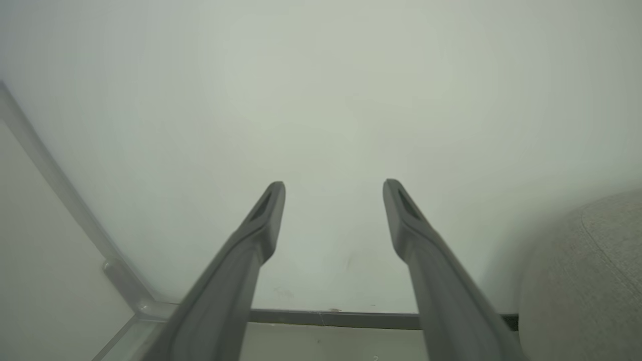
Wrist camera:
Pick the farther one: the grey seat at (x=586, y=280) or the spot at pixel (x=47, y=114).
The spot at pixel (x=47, y=114), by depth.
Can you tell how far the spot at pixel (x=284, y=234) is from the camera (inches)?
The camera is 18.6in from the spot at pixel (x=284, y=234).
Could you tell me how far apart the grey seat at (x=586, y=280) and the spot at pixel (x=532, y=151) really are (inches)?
I get 6.2in.
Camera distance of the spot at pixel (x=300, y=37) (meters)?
About 0.305m.
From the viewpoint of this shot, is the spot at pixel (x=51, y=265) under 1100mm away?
yep
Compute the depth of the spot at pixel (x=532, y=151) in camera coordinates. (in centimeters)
Approximately 30.3cm.
